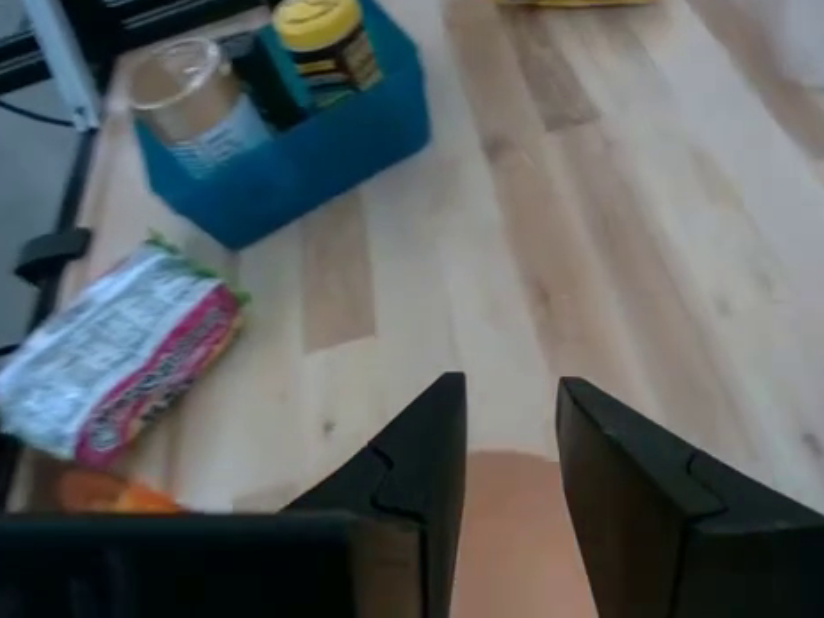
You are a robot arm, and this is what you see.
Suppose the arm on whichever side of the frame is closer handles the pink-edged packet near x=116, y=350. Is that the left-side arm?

yes

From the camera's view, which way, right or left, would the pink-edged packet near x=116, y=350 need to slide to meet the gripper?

right

